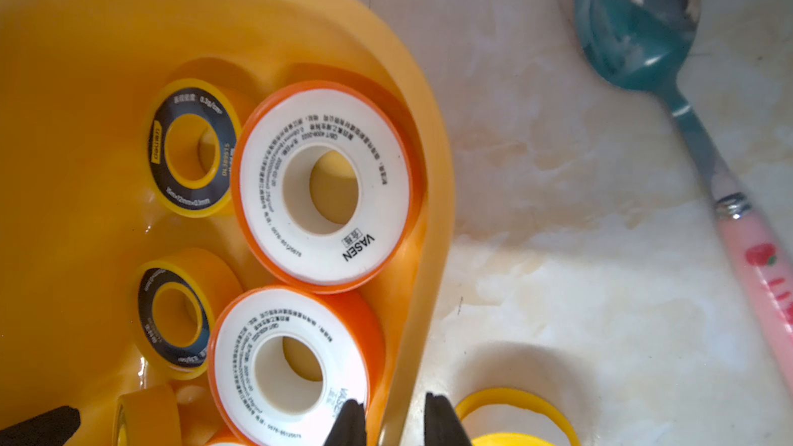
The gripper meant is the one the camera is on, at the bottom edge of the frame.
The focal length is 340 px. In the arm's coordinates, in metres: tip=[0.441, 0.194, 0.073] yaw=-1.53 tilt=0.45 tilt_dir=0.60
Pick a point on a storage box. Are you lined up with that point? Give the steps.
Storage box: at (55, 89)
Going straight down, the gripper lands at: (398, 418)
Error right in the picture: about -0.135 m
Error up in the picture: about 0.094 m
Picture right, in the arm's axes = (cos(yaw), sin(yaw)) = (cos(-1.53), sin(-1.53)) = (0.041, -0.999)
Picture up, in the arm's axes = (-sin(yaw), cos(yaw)) = (0.999, 0.041)
Move = error right * picture right + error up * picture up = -0.135 * (0.041, -0.999) + 0.094 * (0.999, 0.041) = (0.088, 0.139) m
Goal = tip + move = (0.441, 0.194) + (0.088, 0.139) = (0.529, 0.333) m
Distance to move = sqrt(0.088^2 + 0.139^2) = 0.165 m
Lined up (within 0.02 m)? 0.165 >= 0.02, so no
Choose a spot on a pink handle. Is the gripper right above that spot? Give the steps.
Pink handle: at (778, 300)
Going straight down, the gripper lands at: (398, 418)
Error right in the picture: about 0.114 m
Error up in the picture: about 0.027 m
Picture right, in the arm's axes = (cos(yaw), sin(yaw)) = (cos(-1.53), sin(-1.53)) = (0.041, -0.999)
Picture up, in the arm's axes = (-sin(yaw), cos(yaw)) = (0.999, 0.041)
Move = error right * picture right + error up * picture up = 0.114 * (0.041, -0.999) + 0.027 * (0.999, 0.041) = (0.032, -0.113) m
Goal = tip + move = (0.441, 0.194) + (0.032, -0.113) = (0.473, 0.081) m
Distance to move = sqrt(0.032^2 + (-0.113)^2) = 0.117 m
Lined up (within 0.02 m)? 0.117 >= 0.02, so no
